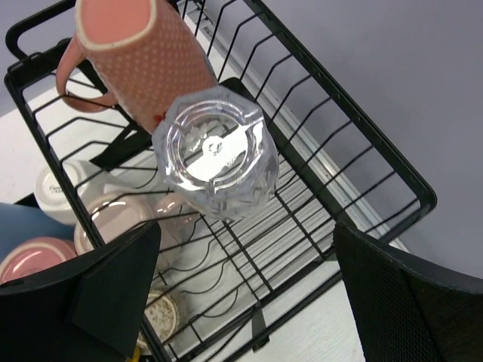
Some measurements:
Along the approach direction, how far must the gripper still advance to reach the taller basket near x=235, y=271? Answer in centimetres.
approx. 8.7 cm
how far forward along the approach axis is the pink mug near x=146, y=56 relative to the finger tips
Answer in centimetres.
approx. 9.0 cm
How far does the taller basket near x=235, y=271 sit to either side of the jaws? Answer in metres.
0.015 m to the left
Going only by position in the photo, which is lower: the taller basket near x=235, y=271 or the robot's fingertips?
the taller basket near x=235, y=271
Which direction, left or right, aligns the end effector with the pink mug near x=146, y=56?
left
